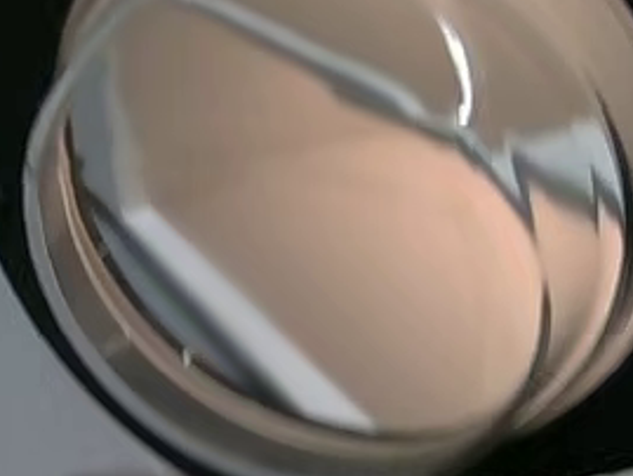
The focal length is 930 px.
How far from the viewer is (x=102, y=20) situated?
1.306 feet

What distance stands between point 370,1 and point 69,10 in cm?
16.4

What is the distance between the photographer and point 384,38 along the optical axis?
36.5cm

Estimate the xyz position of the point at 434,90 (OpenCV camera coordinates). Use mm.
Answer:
(44, -55, 366)

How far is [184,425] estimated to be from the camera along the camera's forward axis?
447 millimetres

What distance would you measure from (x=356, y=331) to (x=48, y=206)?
0.500ft

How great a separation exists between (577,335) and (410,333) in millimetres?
68

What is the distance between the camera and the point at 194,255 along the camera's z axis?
0.436 metres

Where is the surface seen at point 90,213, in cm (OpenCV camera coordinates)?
(-10.7, -1.2, 43.2)

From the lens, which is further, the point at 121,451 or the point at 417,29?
the point at 121,451

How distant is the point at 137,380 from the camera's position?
0.449 meters

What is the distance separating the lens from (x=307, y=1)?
370mm

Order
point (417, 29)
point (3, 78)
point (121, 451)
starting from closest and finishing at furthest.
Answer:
1. point (417, 29)
2. point (3, 78)
3. point (121, 451)

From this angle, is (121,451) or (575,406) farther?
(121,451)

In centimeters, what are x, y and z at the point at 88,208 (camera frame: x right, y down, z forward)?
(-10.8, -1.4, 43.0)

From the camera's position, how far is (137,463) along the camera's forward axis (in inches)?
35.56

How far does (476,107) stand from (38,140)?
184mm

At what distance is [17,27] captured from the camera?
18.17 inches

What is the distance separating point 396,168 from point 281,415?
14.1cm

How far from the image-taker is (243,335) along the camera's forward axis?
1.448 feet

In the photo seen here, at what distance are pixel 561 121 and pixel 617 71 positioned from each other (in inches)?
1.05

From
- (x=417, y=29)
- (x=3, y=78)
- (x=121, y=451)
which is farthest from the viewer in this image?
(x=121, y=451)
